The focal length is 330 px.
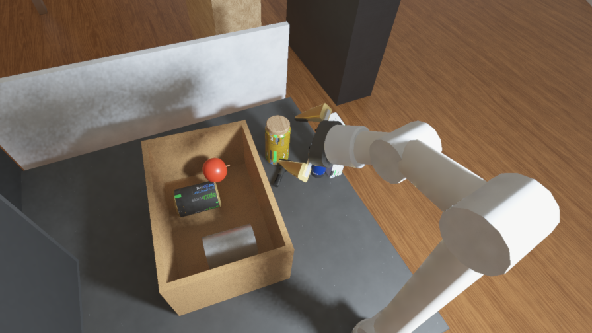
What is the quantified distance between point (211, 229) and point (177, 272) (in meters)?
0.135

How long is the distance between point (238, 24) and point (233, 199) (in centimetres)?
113.0

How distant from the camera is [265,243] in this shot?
2.793ft

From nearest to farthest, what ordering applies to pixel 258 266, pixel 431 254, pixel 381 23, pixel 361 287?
1. pixel 431 254
2. pixel 258 266
3. pixel 361 287
4. pixel 381 23

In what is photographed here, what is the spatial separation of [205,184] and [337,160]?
44.8 centimetres

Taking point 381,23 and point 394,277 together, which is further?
point 381,23

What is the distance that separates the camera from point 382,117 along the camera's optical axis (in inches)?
81.10

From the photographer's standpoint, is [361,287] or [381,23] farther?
[381,23]

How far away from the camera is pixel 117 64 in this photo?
894 millimetres

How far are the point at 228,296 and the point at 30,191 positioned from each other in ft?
2.051

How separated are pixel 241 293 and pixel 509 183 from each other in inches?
24.61

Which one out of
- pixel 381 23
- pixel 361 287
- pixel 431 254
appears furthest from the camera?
pixel 381 23

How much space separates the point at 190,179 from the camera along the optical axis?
3.128ft

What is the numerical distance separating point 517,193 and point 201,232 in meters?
0.730

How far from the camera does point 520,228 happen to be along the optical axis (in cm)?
27.4

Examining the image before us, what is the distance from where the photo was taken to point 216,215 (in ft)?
2.922

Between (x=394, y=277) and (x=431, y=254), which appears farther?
(x=394, y=277)

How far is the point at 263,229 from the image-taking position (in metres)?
0.874

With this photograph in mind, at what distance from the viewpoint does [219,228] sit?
0.867 meters

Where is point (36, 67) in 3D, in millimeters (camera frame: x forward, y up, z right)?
(2125, 634, -1657)

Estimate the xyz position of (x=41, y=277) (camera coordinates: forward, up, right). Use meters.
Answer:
(0.515, -0.172, -0.393)

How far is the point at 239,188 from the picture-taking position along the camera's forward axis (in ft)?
3.103

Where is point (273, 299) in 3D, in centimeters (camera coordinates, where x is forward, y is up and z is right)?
(77.3, -30.8, -5.1)
